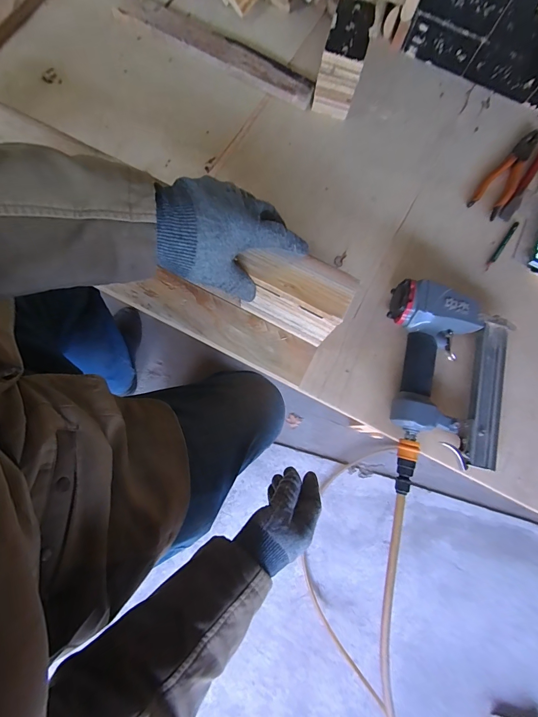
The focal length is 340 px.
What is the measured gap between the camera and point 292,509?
0.423 metres

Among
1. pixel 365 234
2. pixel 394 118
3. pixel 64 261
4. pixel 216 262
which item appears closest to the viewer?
pixel 64 261

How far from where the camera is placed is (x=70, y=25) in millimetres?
556

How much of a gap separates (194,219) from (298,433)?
0.842m

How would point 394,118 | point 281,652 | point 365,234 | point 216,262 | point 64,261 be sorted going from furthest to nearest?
point 281,652 > point 394,118 > point 365,234 > point 216,262 > point 64,261

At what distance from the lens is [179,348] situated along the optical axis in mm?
1051

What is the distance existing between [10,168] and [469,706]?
4.684 ft

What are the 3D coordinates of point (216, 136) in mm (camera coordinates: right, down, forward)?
(-83, -349, 533)

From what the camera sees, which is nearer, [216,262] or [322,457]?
[216,262]

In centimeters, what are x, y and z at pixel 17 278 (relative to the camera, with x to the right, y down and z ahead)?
(-20.1, -6.4, 27.0)

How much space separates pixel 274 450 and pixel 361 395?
0.616 m

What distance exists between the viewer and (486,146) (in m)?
0.566

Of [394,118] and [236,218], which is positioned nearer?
[236,218]

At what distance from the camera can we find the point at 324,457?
3.363ft

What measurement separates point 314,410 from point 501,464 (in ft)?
2.004

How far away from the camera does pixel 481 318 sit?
0.455 m

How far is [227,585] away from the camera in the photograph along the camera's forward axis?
1.189 feet

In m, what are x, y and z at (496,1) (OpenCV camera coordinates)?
(0.333, -0.523, 0.496)

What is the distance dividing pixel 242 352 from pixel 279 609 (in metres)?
0.850

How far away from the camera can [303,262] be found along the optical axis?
364 mm

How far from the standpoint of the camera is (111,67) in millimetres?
533

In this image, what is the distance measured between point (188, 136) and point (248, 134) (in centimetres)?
9.4

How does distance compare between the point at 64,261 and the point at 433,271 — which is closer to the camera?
the point at 64,261
